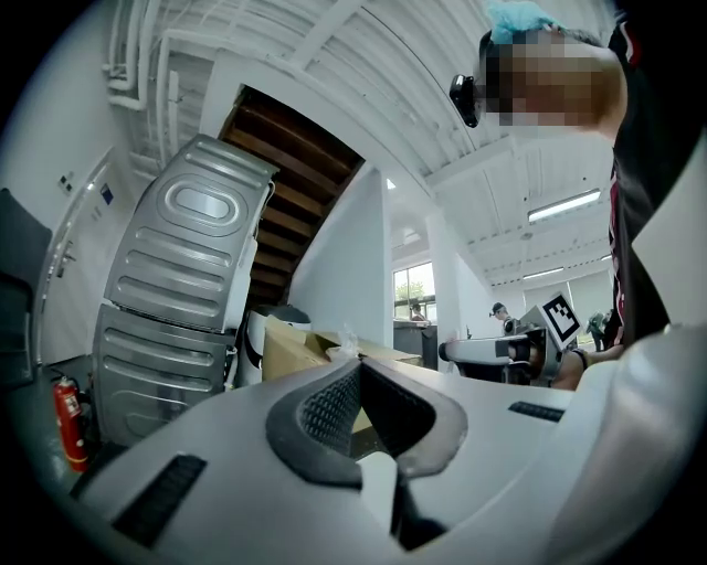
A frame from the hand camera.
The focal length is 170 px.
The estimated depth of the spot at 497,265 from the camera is 355.0 centimeters.
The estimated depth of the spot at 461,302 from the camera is 144.5 centimeters.
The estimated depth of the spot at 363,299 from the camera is 117.1 centimeters.
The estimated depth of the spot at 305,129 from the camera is 113.0 centimeters.
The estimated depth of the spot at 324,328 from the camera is 145.4 centimeters.
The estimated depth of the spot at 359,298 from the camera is 120.7 centimeters.
